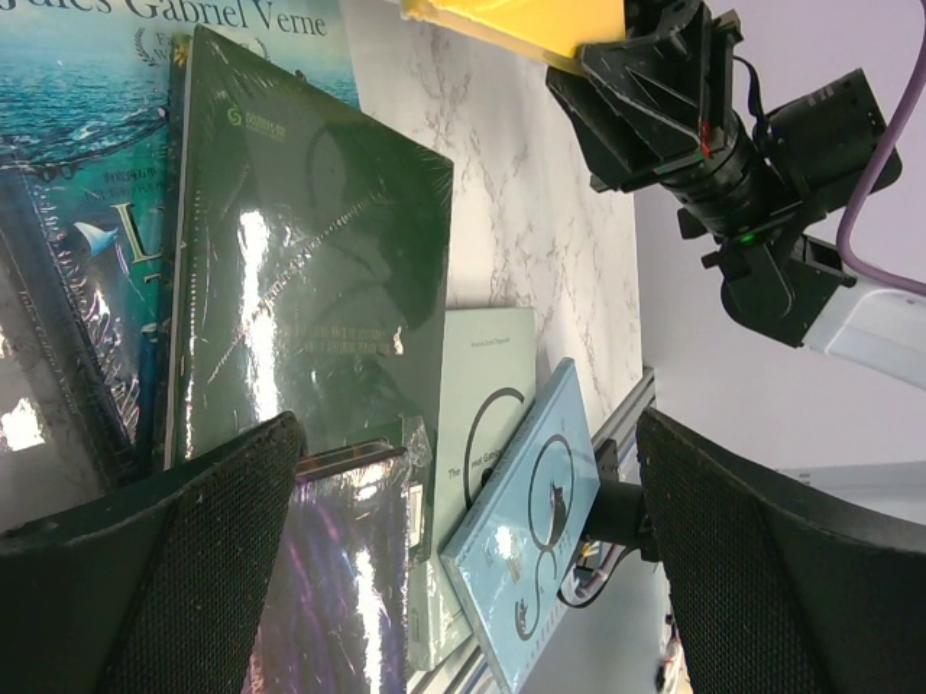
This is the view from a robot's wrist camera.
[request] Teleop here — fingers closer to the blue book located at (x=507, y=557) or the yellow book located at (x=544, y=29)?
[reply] The yellow book
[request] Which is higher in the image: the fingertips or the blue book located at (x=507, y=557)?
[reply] The fingertips
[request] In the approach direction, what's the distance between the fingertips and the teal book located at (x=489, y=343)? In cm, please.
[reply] 17.0cm
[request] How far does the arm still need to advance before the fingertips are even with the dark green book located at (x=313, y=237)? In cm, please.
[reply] 9.5cm
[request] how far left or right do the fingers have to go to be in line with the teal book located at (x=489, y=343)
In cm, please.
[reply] 1.5cm right
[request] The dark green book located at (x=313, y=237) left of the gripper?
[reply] Yes
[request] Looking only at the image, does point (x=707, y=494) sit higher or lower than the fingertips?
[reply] Lower
